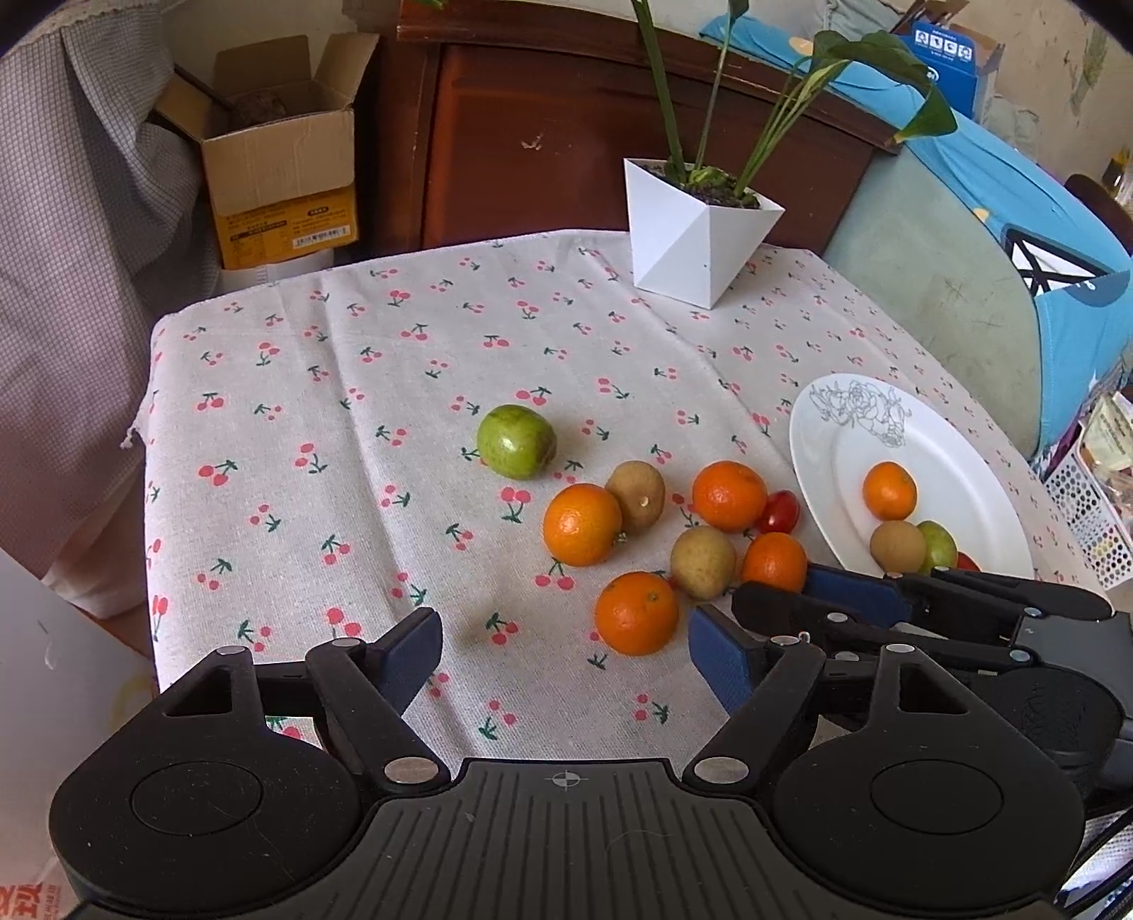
Splitting the image down the middle and listing items per half, on which half's list, right or left, does the white plate at (851,423) appear? Right.
Someone directly in front of the camera, looking back at it, wants to face the white plate at (851,423). Should they turn right or left? Left.
